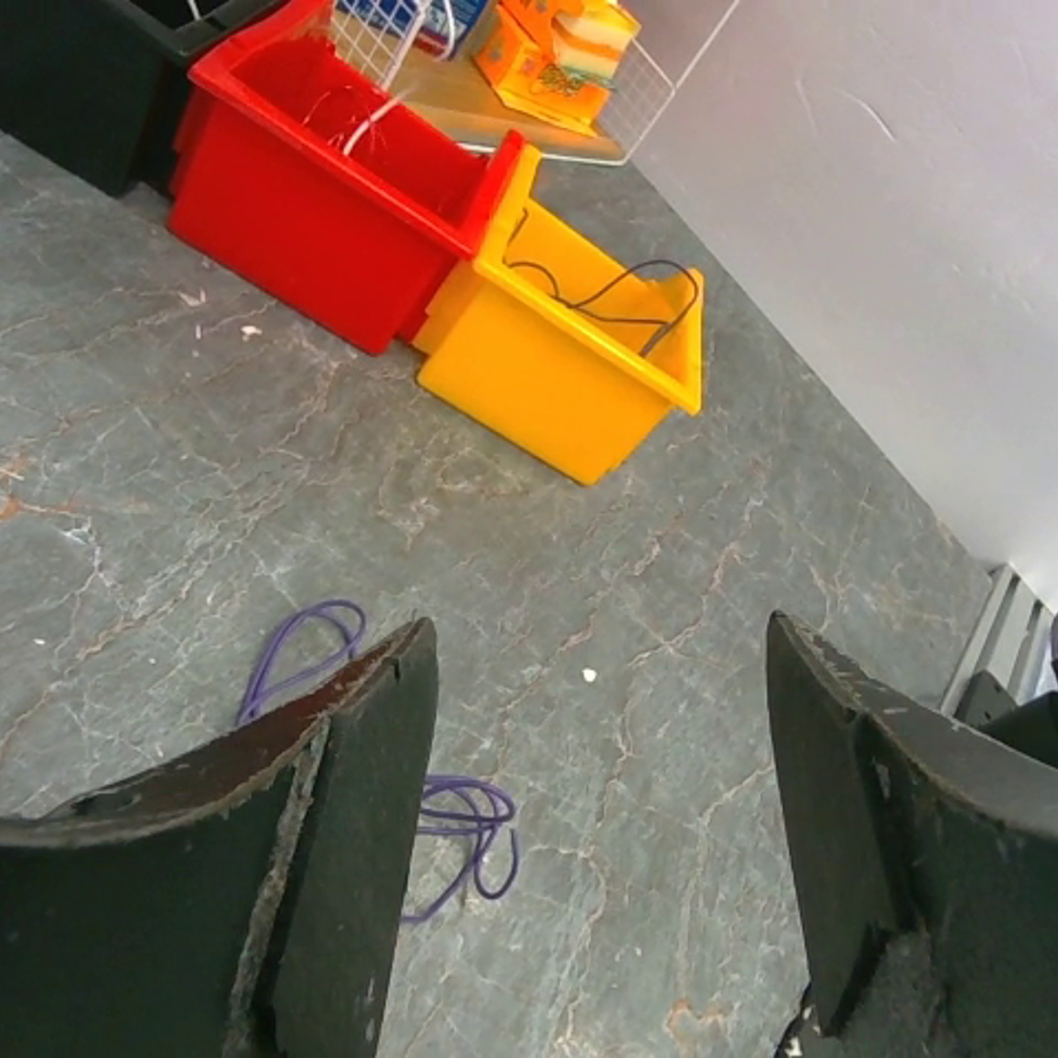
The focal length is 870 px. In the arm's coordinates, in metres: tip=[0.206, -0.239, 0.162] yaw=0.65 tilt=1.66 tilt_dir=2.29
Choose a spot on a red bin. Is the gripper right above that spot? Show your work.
Red bin: pixel (351, 236)
Going straight down, the gripper lands at: (286, 937)
Error right in the picture ≈ -0.065 m, ignoring height (the point only appears right of the landing spot because of the viewpoint)
Error up in the picture ≈ 0.249 m
Picture right, in the arm's axes = (cos(yaw), sin(yaw)) = (cos(0.65), sin(0.65)) = (0.796, 0.605)
Picture up, in the arm's axes = (-sin(yaw), cos(yaw)) = (-0.605, 0.796)
Move = error right · picture right + error up · picture up = -0.065 · (0.796, 0.605) + 0.249 · (-0.605, 0.796) = (-0.202, 0.159) m
Target = tip + move = (0.206, -0.239) + (-0.202, 0.159) = (0.004, -0.080) m
Distance to move = √((-0.202)² + 0.159²) = 0.257 m
Lined up (within 0.02 m)? 0.257 ≥ 0.02, so no
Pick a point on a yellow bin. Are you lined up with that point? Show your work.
Yellow bin: pixel (558, 380)
Going straight down, the gripper lands at: (286, 937)
Error right in the picture ≈ 0.040 m
Error up in the picture ≈ 0.240 m
Picture right, in the arm's axes = (cos(yaw), sin(yaw)) = (cos(0.65), sin(0.65)) = (0.796, 0.605)
Picture up, in the arm's axes = (-sin(yaw), cos(yaw)) = (-0.605, 0.796)
Move = error right · picture right + error up · picture up = 0.040 · (0.796, 0.605) + 0.240 · (-0.605, 0.796) = (-0.113, 0.215) m
Target = tip + move = (0.206, -0.239) + (-0.113, 0.215) = (0.093, -0.024) m
Distance to move = √((-0.113)² + 0.215²) = 0.243 m
Lined up (within 0.02 m)? 0.243 ≥ 0.02, so no
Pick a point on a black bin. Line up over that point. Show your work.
Black bin: pixel (82, 78)
Going straight down, the gripper lands at: (286, 937)
Error right in the picture ≈ -0.174 m
Error up in the picture ≈ 0.257 m
Picture right, in the arm's axes = (cos(yaw), sin(yaw)) = (cos(0.65), sin(0.65)) = (0.796, 0.605)
Picture up, in the arm's axes = (-sin(yaw), cos(yaw)) = (-0.605, 0.796)
Move = error right · picture right + error up · picture up = -0.174 · (0.796, 0.605) + 0.257 · (-0.605, 0.796) = (-0.294, 0.099) m
Target = tip + move = (0.206, -0.239) + (-0.294, 0.099) = (-0.088, -0.140) m
Distance to move = √((-0.294)² + 0.099²) = 0.310 m
Lined up before moving (within 0.02 m)? 0.310 ≥ 0.02, so no
